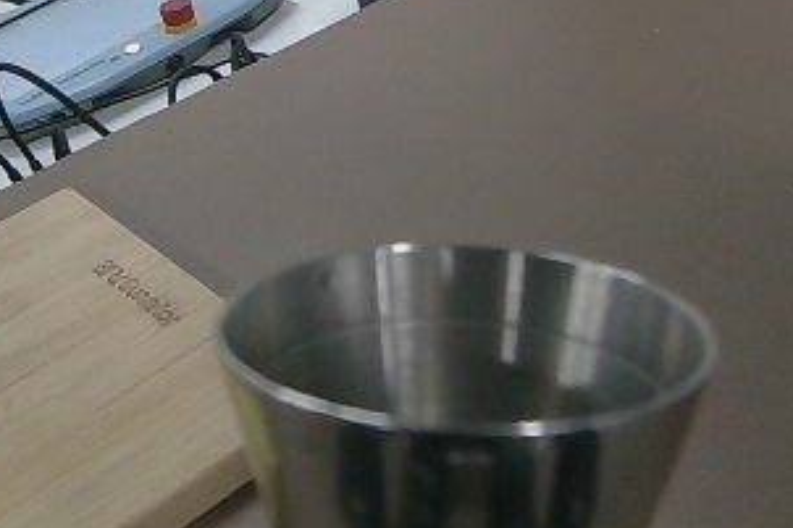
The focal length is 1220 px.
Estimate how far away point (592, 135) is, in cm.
61.0
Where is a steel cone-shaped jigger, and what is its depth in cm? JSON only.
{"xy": [416, 453], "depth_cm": 10.1}
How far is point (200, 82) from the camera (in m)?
0.982
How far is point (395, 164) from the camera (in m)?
0.626
